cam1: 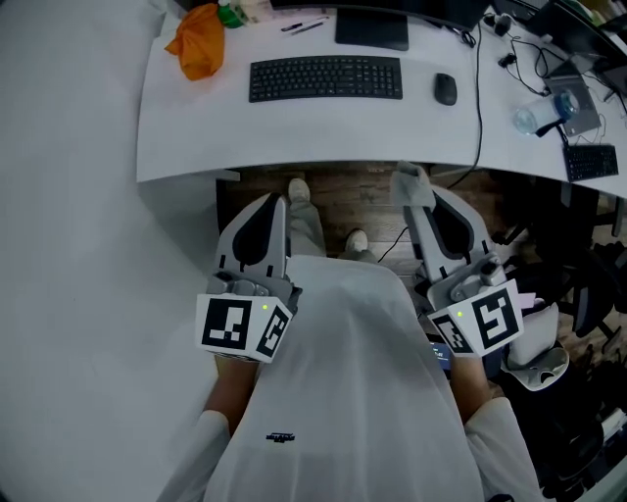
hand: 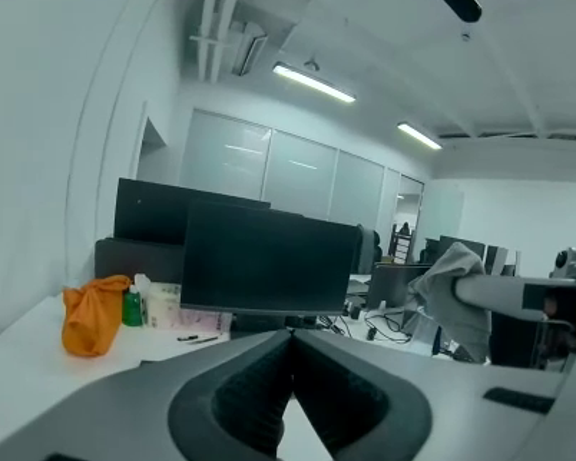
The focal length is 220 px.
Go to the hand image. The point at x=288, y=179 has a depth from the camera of 3.33 meters.
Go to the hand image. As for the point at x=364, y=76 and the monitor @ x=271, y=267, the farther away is the point at x=364, y=76.
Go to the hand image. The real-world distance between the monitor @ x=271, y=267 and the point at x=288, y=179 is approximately 2.83 meters.
